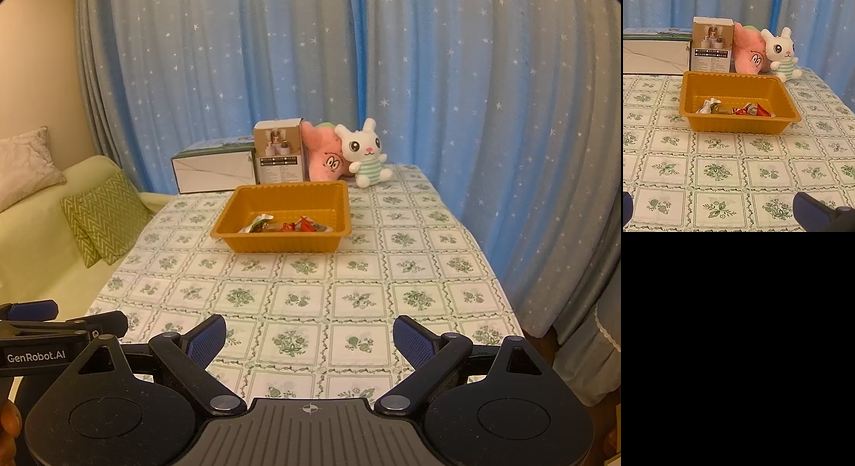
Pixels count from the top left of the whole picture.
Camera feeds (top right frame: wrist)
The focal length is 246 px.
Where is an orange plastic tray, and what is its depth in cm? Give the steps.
Location: (789, 98)
Endpoints: (679, 100), (795, 106)
Apparent span = √((795 - 679)² + (106 - 100)²) = 116 px
Physical span ≈ 27.7 cm
Depth = focal length × physical span / apparent span = 246 × 27.7 / 116 = 58.7 cm
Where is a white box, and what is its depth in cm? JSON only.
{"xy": [649, 53], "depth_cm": 75.8}
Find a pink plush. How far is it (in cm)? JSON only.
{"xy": [749, 50], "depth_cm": 80.1}
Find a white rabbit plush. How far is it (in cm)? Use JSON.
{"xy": [781, 53], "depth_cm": 76.7}
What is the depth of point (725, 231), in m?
0.365
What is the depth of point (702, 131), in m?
0.568
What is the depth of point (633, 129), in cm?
55.4
